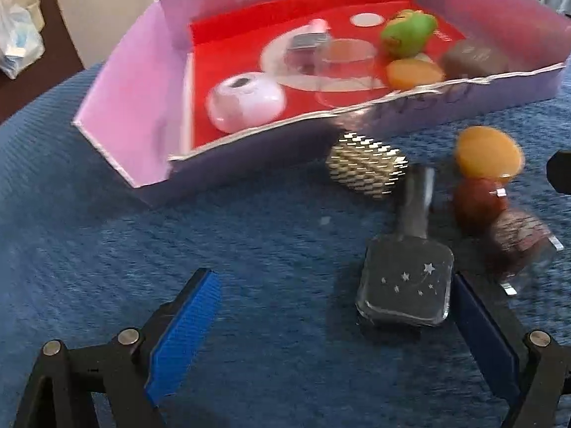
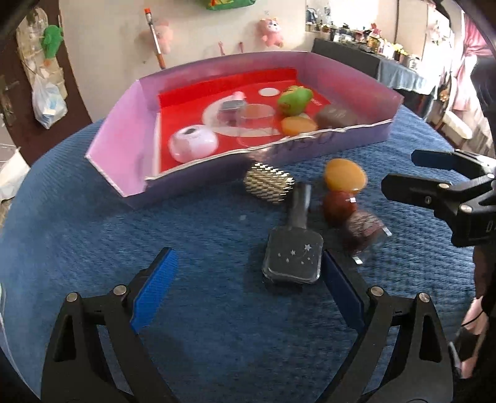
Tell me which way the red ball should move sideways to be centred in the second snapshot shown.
left
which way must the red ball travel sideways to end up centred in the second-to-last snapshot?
left
